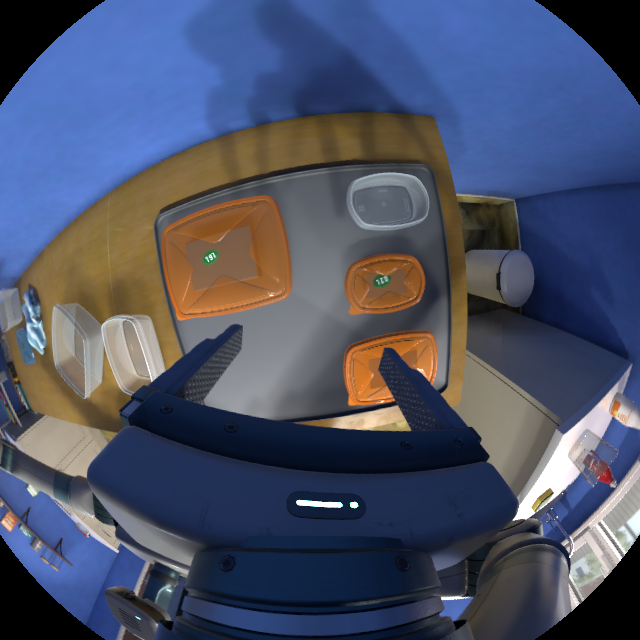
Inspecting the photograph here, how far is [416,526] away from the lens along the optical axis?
3.6 cm

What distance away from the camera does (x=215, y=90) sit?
0.160m

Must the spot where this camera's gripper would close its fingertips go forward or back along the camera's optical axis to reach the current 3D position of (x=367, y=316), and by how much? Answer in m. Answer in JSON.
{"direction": "forward", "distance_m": 0.140}

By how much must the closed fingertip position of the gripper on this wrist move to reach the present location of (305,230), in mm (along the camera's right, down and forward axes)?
(-14, -153, 106)

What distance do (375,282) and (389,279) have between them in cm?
2.1

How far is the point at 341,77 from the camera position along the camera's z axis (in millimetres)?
178

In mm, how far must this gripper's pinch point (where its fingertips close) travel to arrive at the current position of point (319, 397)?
204

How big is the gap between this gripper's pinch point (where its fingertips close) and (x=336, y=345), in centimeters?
15.4

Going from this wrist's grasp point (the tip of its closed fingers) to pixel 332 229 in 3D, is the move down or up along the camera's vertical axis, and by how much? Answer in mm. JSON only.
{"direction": "up", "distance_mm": 155}

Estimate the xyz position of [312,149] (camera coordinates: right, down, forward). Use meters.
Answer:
(-0.011, -0.255, 0.283)

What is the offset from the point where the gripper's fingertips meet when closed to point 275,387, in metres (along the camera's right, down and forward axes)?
(-0.068, 0.087, 0.168)

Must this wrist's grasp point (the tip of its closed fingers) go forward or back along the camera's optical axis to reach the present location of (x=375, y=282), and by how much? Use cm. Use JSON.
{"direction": "forward", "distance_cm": 10.2}

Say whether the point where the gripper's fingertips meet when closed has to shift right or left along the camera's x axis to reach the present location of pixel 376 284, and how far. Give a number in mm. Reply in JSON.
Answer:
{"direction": "right", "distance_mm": 84}

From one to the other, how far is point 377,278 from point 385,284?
14 mm

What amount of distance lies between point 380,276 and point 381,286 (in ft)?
0.046

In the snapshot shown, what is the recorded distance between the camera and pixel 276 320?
0.345 m

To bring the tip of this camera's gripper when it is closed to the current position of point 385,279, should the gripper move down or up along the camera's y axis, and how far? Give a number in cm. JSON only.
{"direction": "up", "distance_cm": 8.2}

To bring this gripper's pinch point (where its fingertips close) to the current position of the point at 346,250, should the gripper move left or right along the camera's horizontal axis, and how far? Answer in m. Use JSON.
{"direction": "right", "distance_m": 0.045}

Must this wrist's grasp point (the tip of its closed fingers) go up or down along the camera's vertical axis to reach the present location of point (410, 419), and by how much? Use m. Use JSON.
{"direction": "down", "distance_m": 0.038}

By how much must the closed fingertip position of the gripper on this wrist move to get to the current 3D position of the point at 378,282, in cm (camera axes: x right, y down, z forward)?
(8.7, -7.7, 10.2)
